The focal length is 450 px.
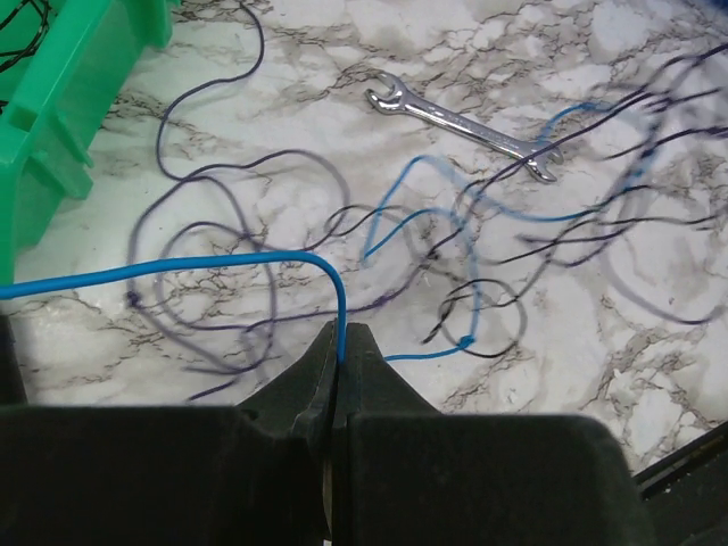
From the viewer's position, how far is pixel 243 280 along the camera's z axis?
0.765 feet

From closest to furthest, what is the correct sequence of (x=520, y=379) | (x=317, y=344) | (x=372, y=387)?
(x=372, y=387) < (x=317, y=344) < (x=520, y=379)

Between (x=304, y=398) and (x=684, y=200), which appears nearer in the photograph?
(x=304, y=398)

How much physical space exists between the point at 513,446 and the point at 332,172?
0.24m

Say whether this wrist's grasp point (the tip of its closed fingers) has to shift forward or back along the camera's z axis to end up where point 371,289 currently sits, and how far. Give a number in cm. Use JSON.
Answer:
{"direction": "forward", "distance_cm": 10.9}

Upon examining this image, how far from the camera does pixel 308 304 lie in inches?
9.61

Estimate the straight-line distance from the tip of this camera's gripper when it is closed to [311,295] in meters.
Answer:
0.10

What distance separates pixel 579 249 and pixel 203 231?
0.25 meters

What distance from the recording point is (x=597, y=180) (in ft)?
1.09

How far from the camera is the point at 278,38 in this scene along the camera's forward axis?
255mm

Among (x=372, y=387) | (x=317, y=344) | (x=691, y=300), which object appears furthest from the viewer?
(x=691, y=300)

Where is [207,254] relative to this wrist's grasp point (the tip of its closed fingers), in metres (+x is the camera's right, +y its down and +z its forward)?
(-0.075, -0.031, 0.079)

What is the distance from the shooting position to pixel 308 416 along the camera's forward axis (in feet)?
0.24

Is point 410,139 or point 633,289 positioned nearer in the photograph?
point 410,139

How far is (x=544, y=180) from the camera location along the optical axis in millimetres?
311

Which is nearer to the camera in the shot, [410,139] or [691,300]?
[410,139]

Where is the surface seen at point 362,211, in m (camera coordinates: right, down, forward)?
(-0.003, -0.040, 0.262)

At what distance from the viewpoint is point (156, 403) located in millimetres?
212

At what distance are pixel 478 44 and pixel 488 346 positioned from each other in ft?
0.68

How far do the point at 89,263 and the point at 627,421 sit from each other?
354 millimetres

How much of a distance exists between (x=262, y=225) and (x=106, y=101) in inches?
3.60

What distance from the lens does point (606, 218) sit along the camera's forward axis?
0.33 m

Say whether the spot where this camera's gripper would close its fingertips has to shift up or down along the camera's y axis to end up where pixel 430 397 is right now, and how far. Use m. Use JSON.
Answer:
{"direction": "down", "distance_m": 0.052}

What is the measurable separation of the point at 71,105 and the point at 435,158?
0.639 feet

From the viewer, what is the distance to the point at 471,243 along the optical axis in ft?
0.94

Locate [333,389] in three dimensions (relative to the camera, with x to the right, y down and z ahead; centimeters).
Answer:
(-0.7, 2.3, 9.2)

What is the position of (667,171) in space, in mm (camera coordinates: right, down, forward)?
(247, -88, 363)
